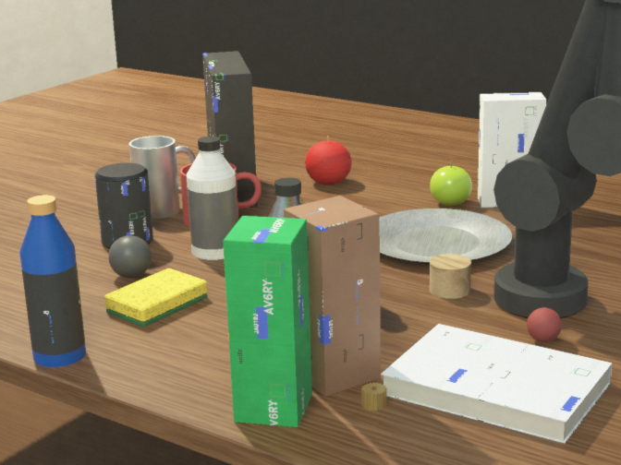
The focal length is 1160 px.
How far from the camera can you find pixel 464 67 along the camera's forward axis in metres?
2.218

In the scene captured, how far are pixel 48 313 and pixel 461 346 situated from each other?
460 millimetres

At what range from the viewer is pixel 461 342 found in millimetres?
1286

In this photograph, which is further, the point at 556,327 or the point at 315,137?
the point at 315,137

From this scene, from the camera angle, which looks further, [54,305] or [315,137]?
[315,137]

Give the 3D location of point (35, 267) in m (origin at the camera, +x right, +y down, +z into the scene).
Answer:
(-0.301, 0.038, 1.271)

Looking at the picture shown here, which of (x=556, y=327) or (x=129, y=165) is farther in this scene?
(x=129, y=165)

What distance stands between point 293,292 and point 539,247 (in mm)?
391

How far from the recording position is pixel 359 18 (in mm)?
2320

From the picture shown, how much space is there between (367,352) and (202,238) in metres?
0.424

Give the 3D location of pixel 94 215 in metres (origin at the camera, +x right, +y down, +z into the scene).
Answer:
(-0.332, -0.026, 1.784)

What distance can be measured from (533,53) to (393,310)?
34.37 inches

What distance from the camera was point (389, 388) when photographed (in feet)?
4.022

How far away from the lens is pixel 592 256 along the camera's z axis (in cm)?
157.5

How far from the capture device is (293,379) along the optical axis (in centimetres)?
115.4

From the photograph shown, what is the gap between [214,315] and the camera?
56.28 inches

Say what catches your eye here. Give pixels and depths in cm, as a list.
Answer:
- ball [129,256]: 151.6 cm
- can [124,202]: 161.2 cm
- gear [373,396]: 119.6 cm
- sponge [155,297]: 142.7 cm

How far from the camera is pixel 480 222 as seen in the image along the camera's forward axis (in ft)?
5.493
